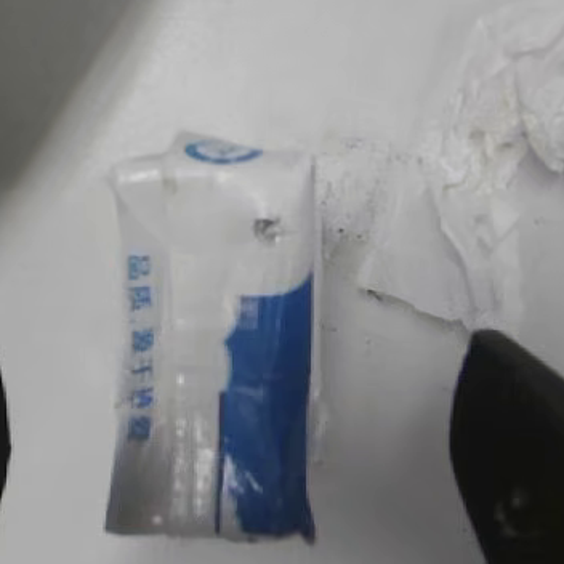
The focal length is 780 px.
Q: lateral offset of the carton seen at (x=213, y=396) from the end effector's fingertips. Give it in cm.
0.3 cm left
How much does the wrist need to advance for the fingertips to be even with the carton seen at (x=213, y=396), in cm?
About 0.8 cm
